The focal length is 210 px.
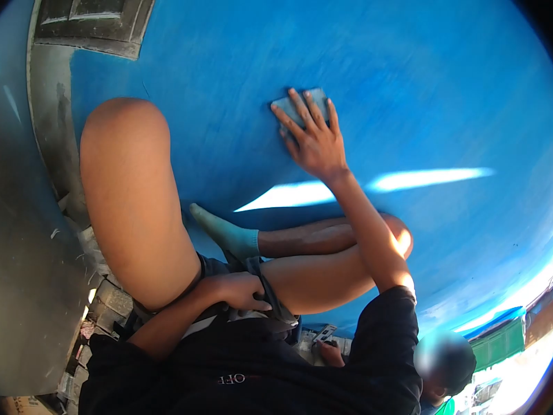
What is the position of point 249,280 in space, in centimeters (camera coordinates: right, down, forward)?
(-4.9, 13.2, 36.8)

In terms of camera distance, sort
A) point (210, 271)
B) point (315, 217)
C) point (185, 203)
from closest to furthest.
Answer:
point (210, 271) → point (315, 217) → point (185, 203)

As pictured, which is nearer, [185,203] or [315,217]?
[315,217]

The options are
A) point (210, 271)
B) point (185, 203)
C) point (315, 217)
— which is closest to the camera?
point (210, 271)

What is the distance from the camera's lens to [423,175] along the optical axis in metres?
0.38

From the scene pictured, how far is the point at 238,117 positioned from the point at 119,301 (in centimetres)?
91.9

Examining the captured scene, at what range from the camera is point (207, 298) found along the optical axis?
31.7 cm

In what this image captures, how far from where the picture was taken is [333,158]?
1.189ft

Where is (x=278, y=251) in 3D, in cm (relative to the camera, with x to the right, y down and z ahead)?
(0.6, 10.8, 51.3)

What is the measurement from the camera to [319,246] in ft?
1.51

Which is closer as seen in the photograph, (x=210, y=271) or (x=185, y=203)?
(x=210, y=271)

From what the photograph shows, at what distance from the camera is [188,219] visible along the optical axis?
60.5 centimetres

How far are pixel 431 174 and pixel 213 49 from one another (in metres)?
0.51

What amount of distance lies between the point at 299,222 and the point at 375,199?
19.8 cm

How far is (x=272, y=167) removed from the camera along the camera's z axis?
453 millimetres

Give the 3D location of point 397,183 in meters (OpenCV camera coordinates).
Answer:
(0.261, -0.052, 0.400)

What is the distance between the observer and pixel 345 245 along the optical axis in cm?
41.9

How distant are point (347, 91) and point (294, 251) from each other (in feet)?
1.19

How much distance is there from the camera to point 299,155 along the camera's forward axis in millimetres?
382

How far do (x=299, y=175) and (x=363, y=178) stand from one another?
0.14m

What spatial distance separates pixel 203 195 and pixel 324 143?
13.90 inches

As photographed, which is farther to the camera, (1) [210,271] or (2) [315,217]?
(2) [315,217]

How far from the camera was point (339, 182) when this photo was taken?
0.36 m
